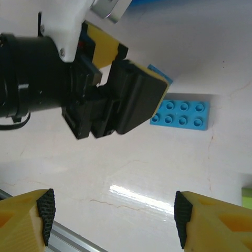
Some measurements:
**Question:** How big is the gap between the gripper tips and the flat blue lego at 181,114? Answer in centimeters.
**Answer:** 16.6cm

